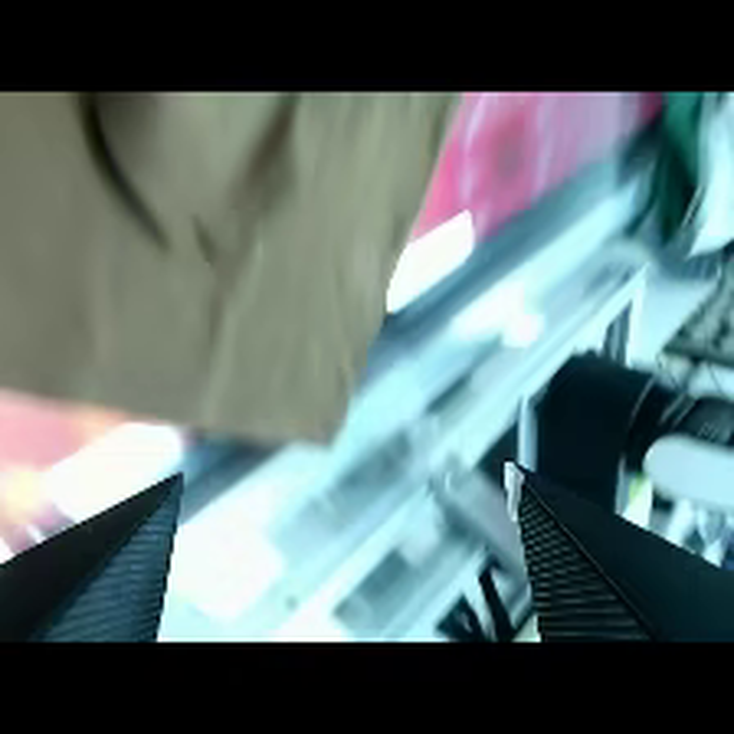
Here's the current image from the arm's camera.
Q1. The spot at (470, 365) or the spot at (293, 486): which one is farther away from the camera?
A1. The spot at (470, 365).

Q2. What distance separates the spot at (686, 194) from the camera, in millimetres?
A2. About 745 mm.

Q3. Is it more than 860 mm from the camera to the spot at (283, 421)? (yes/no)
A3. No.

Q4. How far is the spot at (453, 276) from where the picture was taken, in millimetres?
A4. About 535 mm.

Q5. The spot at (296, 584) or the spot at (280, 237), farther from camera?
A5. The spot at (296, 584).

